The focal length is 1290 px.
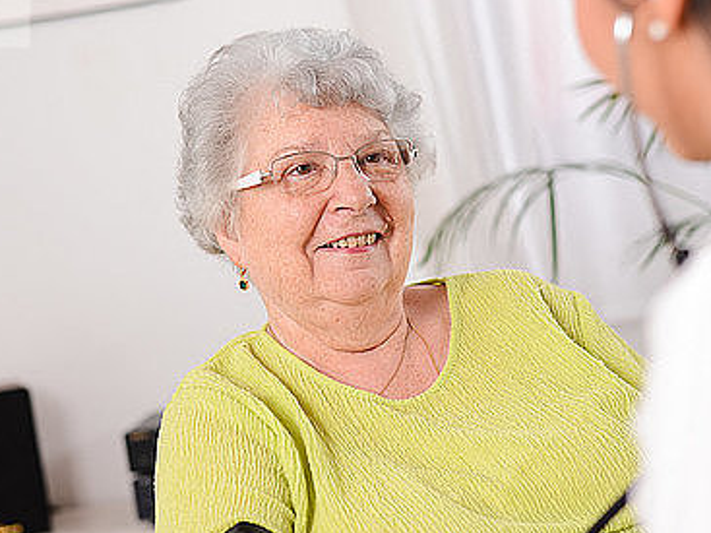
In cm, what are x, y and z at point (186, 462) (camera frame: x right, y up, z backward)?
(-20, -24, -155)

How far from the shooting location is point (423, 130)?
1902 millimetres

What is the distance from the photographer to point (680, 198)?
2.85 m

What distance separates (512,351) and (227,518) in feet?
1.72

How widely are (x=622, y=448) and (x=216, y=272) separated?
5.06ft

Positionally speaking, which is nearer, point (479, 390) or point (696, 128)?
point (696, 128)

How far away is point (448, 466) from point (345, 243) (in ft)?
1.14

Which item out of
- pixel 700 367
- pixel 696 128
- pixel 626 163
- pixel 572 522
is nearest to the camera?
pixel 700 367

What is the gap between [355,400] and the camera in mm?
1705

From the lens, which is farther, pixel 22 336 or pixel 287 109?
pixel 22 336

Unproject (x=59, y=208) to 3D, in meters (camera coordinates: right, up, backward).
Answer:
(-0.71, 0.14, -3.07)

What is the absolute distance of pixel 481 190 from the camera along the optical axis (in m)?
2.62

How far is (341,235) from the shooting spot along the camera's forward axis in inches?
69.7

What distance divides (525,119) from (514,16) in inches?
9.3

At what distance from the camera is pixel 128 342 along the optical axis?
121 inches

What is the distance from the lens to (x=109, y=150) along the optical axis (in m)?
3.06

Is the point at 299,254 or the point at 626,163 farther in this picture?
the point at 626,163

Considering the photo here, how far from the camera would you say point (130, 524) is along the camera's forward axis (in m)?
2.80

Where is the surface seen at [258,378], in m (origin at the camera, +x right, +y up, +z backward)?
(-0.13, -0.15, -1.70)

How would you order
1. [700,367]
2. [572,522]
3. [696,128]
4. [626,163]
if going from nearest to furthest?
[700,367] → [696,128] → [572,522] → [626,163]

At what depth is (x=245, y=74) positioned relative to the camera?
177 cm

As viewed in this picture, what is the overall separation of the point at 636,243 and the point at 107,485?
1372 millimetres

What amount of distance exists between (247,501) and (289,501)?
3.2 inches
